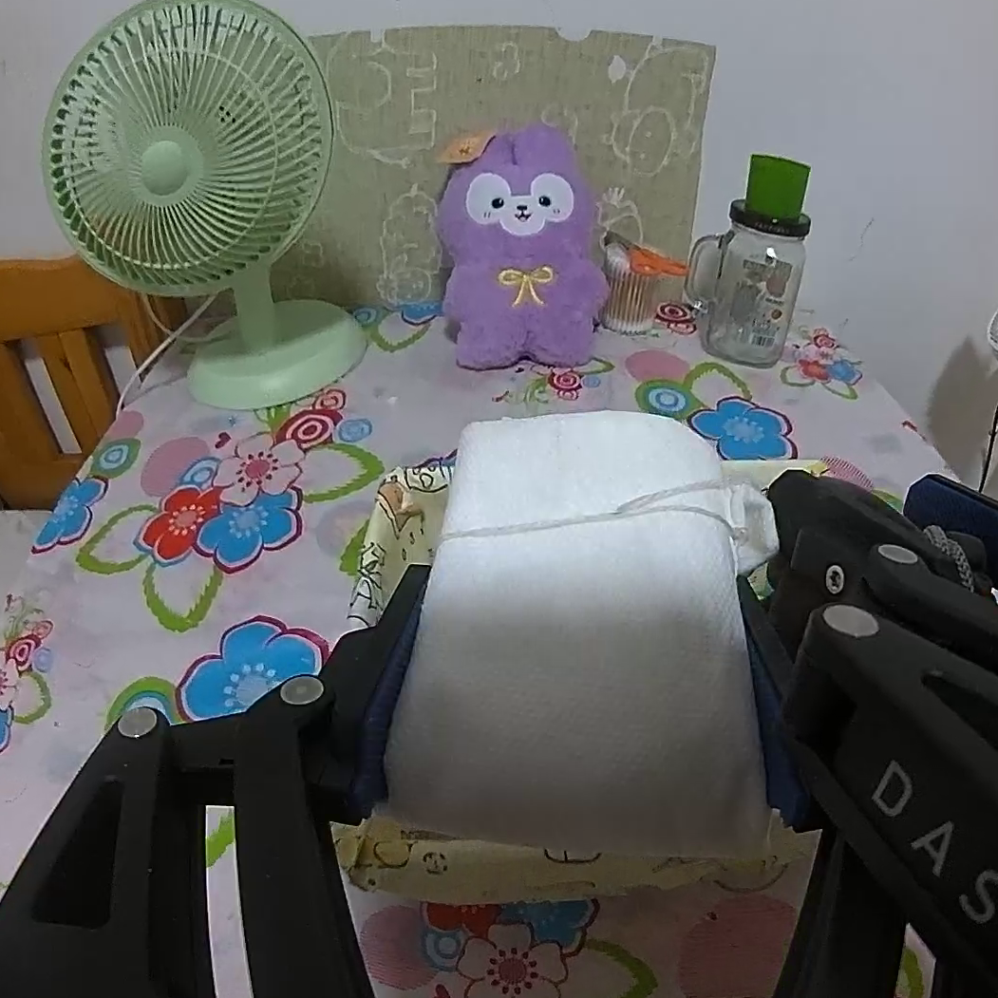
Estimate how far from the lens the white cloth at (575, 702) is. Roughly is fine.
8 cm.
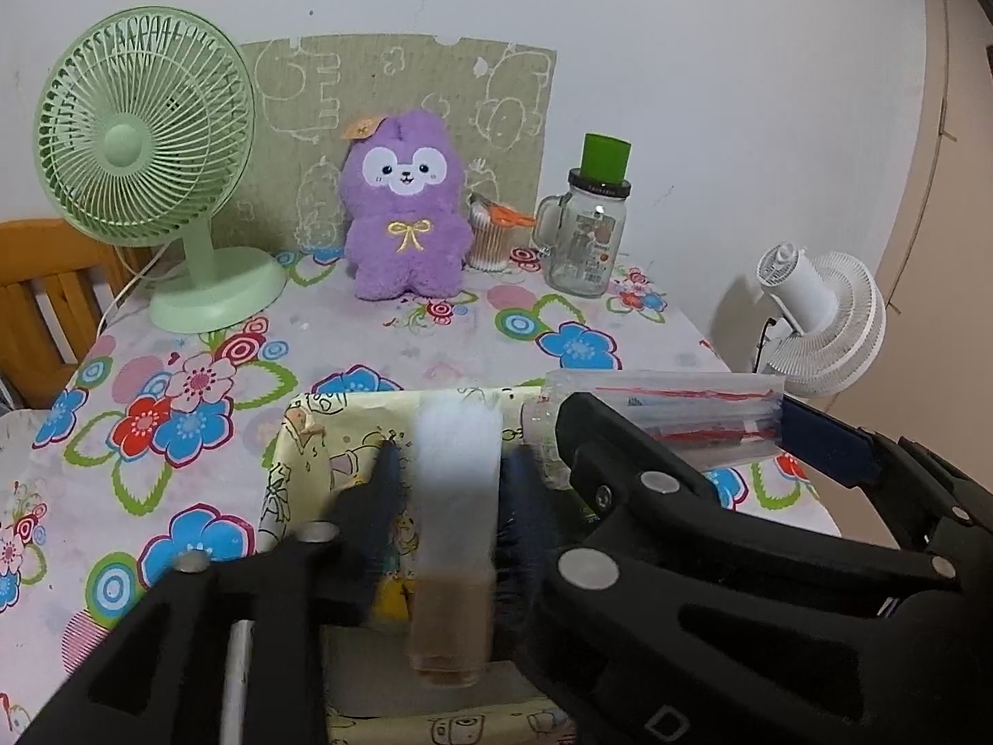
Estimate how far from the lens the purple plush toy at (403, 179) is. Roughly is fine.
41 cm.
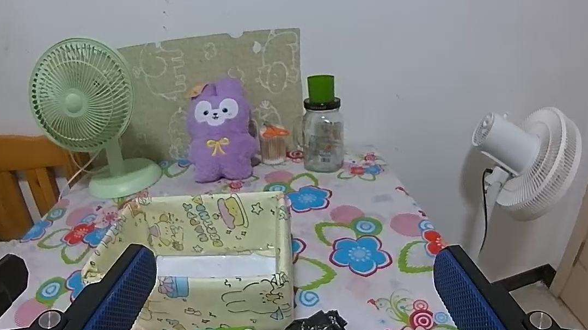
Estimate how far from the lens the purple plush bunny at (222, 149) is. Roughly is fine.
63 cm.
